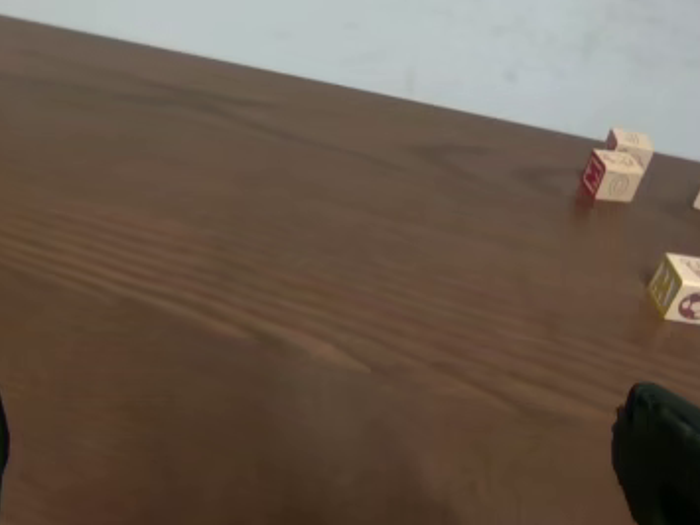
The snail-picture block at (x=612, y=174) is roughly 3.9 centimetres across.
